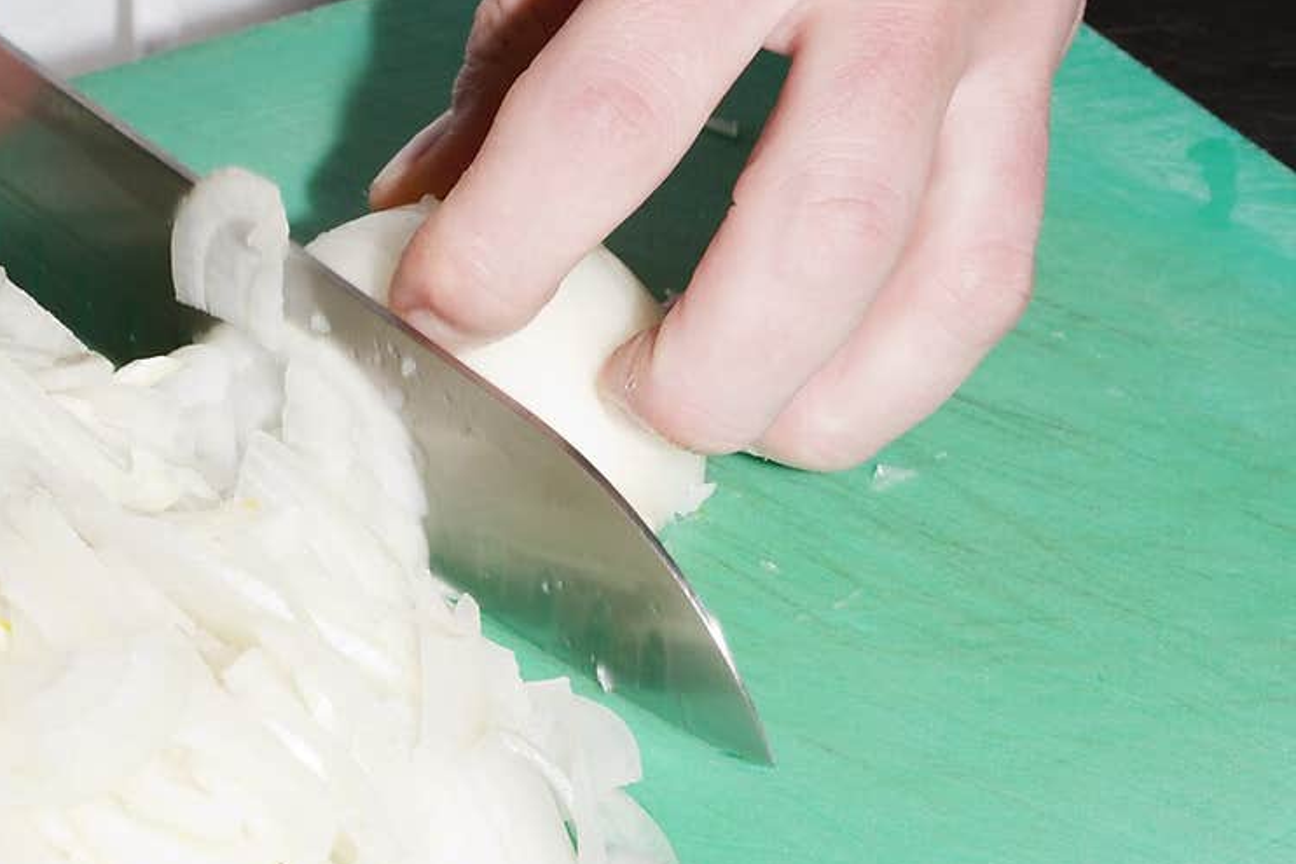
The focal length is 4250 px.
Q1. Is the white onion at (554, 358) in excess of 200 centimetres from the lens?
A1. no

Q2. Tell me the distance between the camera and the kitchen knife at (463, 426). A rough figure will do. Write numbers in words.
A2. seventy-five centimetres

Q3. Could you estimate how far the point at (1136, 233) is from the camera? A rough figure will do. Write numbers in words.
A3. eighty-six centimetres

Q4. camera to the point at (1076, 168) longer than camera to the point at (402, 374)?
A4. yes

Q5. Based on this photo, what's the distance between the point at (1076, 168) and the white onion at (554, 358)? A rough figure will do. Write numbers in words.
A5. sixteen centimetres

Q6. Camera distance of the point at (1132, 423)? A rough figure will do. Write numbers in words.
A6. eighty-one centimetres

